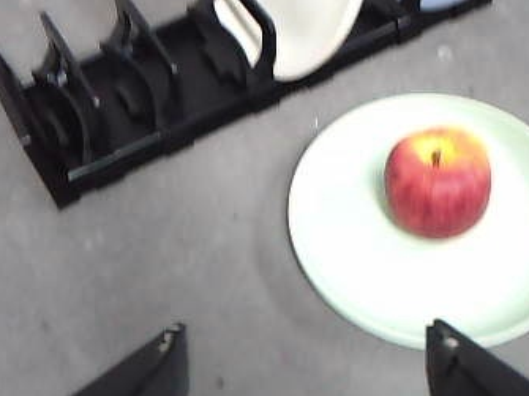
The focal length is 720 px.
Comparing distances from the fingertips to the rack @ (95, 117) and to the apple, the shorter one belongs to the apple.
The side offset from the fingertips to the plate @ (495, 280) works out to 12.5 centimetres right.
